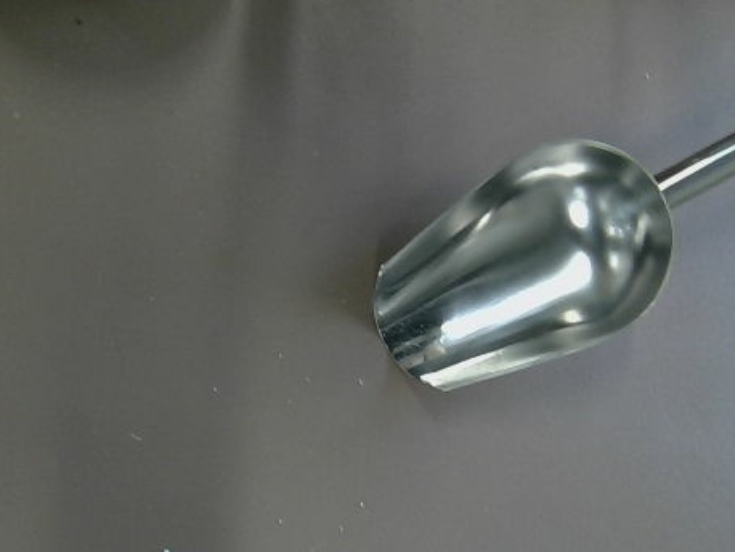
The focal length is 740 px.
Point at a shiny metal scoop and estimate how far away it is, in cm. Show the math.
Location: (549, 257)
Edge pixels: (566, 142), (657, 294)
Apparent size = √((657 − 566)² + (294 − 142)²) = 177 px
True size ≈ 8.6 cm
Depth = focal length × true size ÷ apparent size = 740 × 8.6 ÷ 177 = 36.0 cm
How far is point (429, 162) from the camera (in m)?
0.392
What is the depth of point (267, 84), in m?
0.387
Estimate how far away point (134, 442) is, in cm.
37.8
